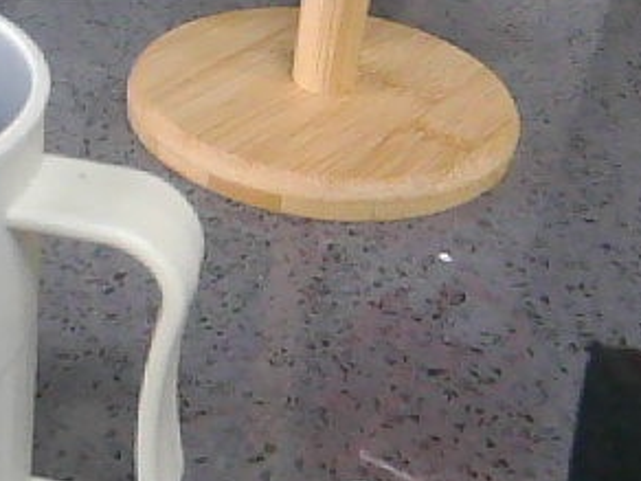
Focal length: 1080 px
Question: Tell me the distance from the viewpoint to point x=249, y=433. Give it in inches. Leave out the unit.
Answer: 9.5

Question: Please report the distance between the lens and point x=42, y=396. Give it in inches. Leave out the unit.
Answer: 9.5

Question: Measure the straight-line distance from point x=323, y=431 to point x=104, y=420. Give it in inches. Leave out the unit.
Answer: 1.9

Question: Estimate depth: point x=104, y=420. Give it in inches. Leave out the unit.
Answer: 9.4

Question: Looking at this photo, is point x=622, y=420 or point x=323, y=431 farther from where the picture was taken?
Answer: point x=323, y=431

